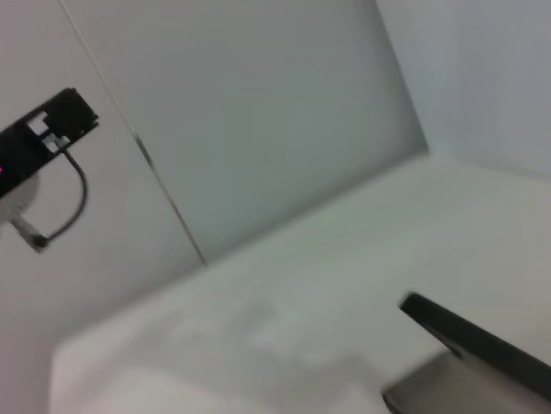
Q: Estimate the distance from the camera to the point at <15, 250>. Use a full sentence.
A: In camera coordinates, the point at <15, 250> has a depth of 0.735 m.
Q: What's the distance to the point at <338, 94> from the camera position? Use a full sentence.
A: The distance between the lens and the point at <338, 94> is 0.788 m.
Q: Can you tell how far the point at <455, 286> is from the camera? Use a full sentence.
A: Along the camera's viewing axis, the point at <455, 286> is 0.536 m out.
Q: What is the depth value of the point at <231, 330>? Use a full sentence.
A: Seen from the camera, the point at <231, 330> lies at a depth of 0.627 m.
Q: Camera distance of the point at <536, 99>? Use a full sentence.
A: The camera is separated from the point at <536, 99> by 0.602 m.
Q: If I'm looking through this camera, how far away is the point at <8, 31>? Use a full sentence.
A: In this image, the depth of the point at <8, 31> is roughly 0.669 m.
